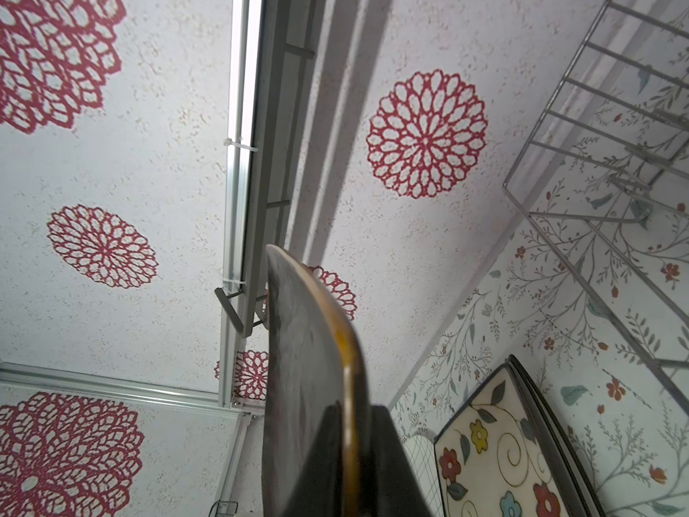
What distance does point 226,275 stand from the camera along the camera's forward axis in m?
0.539

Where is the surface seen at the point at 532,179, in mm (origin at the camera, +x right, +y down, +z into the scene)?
(283, -111, 442)

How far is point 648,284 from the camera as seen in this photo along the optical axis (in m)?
0.257

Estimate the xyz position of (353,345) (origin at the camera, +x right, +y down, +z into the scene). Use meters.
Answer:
(0.003, 0.026, 0.099)

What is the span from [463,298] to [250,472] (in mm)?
630

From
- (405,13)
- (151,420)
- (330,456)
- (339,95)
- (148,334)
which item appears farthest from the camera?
(151,420)

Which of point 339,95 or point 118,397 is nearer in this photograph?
point 339,95

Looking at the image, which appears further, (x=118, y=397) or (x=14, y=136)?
(x=118, y=397)

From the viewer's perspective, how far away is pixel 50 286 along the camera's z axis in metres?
0.603

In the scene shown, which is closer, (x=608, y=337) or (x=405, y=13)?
(x=608, y=337)

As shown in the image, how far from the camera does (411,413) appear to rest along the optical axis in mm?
666

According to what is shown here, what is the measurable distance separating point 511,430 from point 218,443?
0.705 m

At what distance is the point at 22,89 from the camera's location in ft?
1.300

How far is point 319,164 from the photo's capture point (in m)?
0.453

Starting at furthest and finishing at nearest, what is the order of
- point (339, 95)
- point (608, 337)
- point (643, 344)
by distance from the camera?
point (339, 95), point (608, 337), point (643, 344)

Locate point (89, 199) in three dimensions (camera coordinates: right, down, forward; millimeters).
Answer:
(-395, -86, 489)

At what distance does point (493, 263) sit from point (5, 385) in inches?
43.43

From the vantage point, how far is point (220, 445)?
2.546 ft

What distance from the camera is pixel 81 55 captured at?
14.64 inches

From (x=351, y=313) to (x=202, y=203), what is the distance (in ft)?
1.117

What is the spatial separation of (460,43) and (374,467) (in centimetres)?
42.9

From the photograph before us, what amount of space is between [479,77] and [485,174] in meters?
0.131

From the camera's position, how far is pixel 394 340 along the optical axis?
68.7 cm
